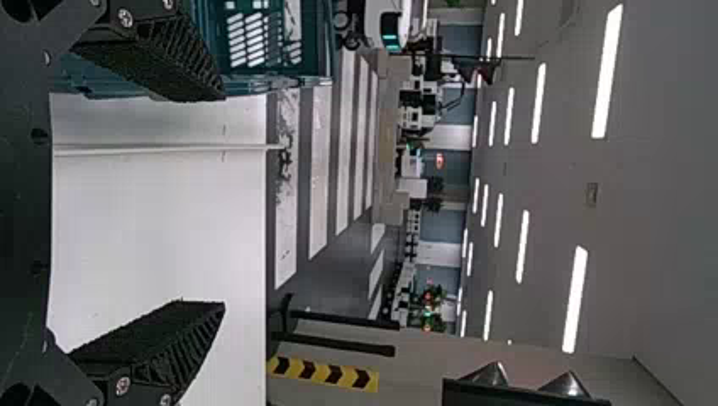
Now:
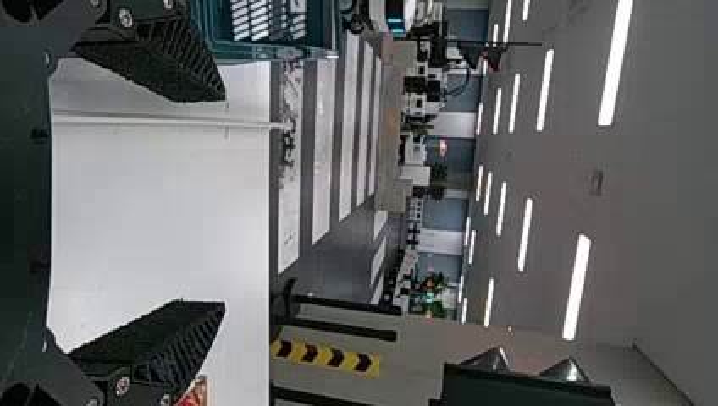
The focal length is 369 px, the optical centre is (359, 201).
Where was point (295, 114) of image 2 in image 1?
[292, 129]
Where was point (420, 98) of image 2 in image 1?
[416, 112]
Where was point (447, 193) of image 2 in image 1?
[444, 205]
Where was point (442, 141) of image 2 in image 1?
[439, 153]
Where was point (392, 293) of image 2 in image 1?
[390, 306]
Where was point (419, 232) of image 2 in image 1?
[416, 244]
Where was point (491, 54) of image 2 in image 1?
[485, 68]
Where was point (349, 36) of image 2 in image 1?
[345, 52]
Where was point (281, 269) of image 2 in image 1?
[279, 284]
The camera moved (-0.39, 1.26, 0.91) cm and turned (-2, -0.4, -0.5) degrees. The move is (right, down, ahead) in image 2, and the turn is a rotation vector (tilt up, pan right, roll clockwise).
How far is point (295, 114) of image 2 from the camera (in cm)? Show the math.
Match in image 1: (292, 129)
Lens distortion: small
With the camera's turn undone = (292, 129) rotated by (2, 0.4, 0.5) degrees = (295, 115)
Parallax in y = 115 − 114 = 1 px, too small to triangulate
Depth by eye ≈ 271.6 cm
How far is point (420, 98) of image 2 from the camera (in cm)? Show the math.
Match in image 1: (416, 112)
Lens distortion: small
With the camera's turn undone = (416, 112) rotated by (2, 0.4, 0.5) degrees = (420, 99)
Parallax in y = 99 − 98 = 1 px, too small to triangulate
Depth by eye ≈ 898.4 cm
